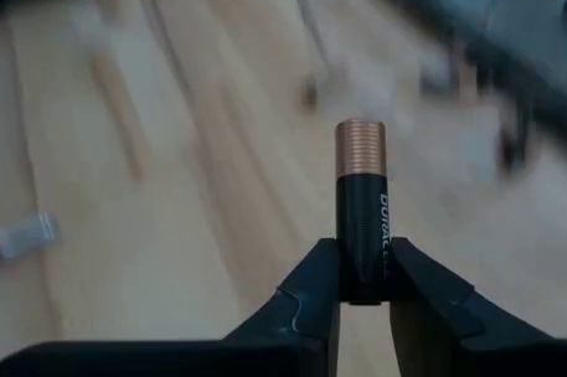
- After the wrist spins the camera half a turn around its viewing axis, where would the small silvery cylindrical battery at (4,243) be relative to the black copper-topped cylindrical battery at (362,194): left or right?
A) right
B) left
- A)
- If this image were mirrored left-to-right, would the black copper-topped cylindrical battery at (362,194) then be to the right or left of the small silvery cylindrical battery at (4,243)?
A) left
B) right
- A)
